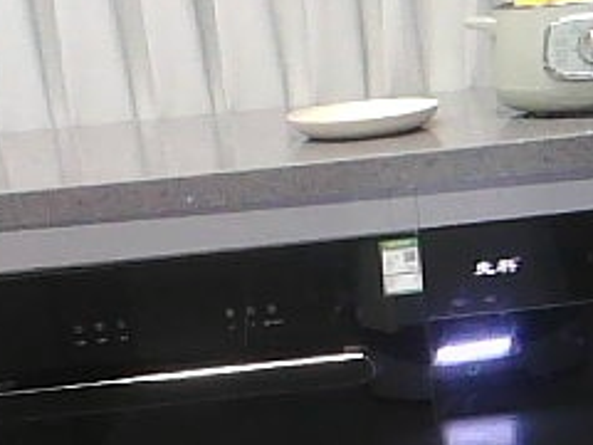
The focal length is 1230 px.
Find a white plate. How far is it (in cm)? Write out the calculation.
Pixel: (369, 117)
Opposite edges: (290, 125), (433, 113)
Size in pixels = sqrt((433 - 290)^2 + (125 - 113)^2) = 144 px
Actual size ≈ 17.6 cm
Depth = focal length * actual size / size in pixels = 1230 * 17.6 / 144 = 150.3 cm
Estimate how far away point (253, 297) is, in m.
1.424
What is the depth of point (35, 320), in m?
1.411
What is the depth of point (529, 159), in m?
1.381
